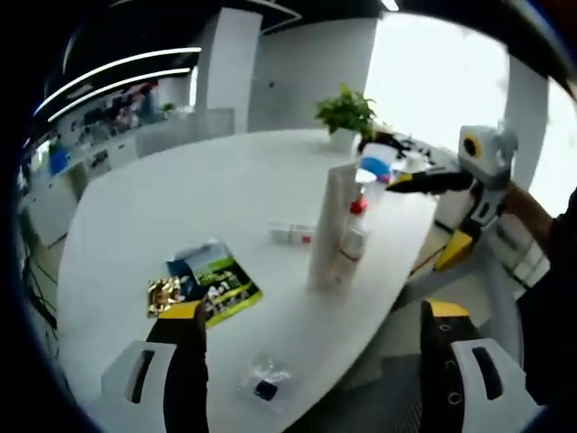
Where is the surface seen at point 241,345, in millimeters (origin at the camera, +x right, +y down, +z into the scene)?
(-81, 152, 190)

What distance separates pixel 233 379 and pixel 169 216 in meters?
0.368

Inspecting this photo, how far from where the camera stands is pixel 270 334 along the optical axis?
0.211 meters

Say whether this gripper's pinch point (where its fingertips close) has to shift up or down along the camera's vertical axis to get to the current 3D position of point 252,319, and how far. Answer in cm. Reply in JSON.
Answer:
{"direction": "down", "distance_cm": 7.9}

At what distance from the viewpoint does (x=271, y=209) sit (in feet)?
1.435

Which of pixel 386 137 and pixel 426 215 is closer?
pixel 426 215

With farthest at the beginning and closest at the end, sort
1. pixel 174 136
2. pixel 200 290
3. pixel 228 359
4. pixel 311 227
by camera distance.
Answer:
pixel 174 136, pixel 311 227, pixel 200 290, pixel 228 359

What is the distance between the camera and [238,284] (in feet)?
0.862

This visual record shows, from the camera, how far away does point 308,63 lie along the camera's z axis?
207.8cm

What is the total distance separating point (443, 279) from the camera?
234 mm

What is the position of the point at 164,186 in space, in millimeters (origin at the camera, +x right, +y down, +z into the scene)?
(-444, -112, 469)

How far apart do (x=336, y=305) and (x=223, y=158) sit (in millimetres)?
693

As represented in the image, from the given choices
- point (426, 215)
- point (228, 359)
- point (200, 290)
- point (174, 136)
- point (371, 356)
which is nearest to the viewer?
point (228, 359)

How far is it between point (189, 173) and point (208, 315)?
0.523 metres

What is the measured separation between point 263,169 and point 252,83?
3.057m

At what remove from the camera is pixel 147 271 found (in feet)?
0.778

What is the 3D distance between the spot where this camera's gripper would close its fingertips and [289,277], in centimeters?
17.3

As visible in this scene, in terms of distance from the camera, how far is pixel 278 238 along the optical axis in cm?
35.4

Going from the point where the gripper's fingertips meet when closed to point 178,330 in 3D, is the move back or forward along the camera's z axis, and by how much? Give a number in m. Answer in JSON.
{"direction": "back", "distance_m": 0.059}

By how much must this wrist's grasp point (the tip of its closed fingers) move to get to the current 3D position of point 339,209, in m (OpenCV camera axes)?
(0.037, -0.064, 0.080)

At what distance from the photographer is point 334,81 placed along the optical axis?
2.067 meters

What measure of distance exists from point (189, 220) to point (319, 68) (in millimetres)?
2770

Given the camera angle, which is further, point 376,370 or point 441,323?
point 376,370

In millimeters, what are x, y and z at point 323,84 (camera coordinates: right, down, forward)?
(225, -1913, 2160)

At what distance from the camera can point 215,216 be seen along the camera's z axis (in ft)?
1.280

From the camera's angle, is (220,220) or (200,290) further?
(220,220)

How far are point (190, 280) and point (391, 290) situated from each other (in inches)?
12.93
